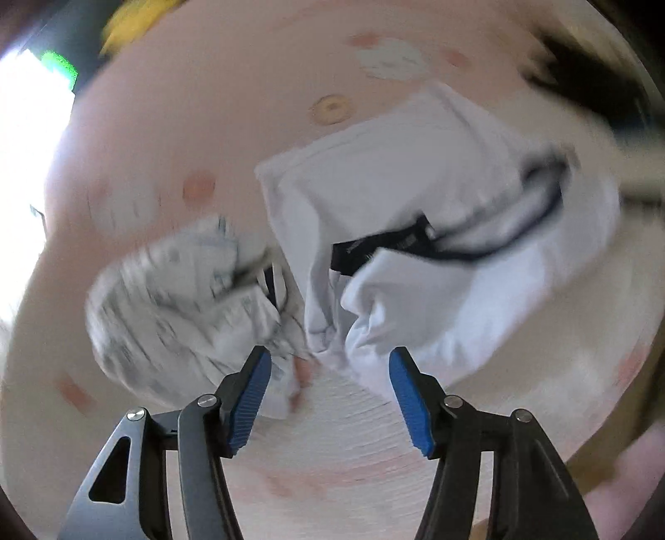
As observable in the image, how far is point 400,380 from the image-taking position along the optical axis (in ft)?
0.30

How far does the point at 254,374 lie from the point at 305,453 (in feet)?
0.43

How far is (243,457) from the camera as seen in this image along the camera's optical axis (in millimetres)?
180

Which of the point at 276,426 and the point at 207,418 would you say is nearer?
the point at 207,418

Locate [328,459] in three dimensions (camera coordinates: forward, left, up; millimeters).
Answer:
(160, 2, -138)

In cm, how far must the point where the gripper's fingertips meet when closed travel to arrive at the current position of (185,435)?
8.9

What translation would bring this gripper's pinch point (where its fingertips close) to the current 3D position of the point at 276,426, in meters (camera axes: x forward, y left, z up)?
(0.054, 0.045, -0.088)

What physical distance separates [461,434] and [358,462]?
0.445 ft

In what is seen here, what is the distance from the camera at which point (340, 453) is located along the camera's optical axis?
6.28 inches

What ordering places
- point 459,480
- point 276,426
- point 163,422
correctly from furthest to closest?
point 276,426 > point 163,422 > point 459,480

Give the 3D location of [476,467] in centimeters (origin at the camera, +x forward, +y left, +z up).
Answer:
(4.1, -3.5, -4.6)

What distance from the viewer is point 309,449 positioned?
168 millimetres

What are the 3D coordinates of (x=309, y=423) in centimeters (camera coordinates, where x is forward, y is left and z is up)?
(17.8, 1.6, -11.3)

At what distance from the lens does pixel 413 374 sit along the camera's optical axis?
87 millimetres

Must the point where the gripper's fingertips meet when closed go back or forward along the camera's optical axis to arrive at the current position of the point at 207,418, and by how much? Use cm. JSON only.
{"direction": "back", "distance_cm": 7.1}

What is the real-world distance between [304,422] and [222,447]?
141mm

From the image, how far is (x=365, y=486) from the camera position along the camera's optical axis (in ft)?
0.46

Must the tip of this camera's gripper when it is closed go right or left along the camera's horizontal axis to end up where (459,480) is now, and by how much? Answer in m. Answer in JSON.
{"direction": "right", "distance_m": 0.030}

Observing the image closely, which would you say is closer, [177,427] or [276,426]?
[177,427]

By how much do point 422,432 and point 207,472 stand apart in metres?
0.06

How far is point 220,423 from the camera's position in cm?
6.2

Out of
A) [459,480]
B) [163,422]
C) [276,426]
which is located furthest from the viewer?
[276,426]

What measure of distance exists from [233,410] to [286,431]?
14.2 cm

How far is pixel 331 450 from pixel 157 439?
146 mm

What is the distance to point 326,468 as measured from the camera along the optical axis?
0.16m

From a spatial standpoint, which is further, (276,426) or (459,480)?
(276,426)

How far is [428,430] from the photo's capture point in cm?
6.1
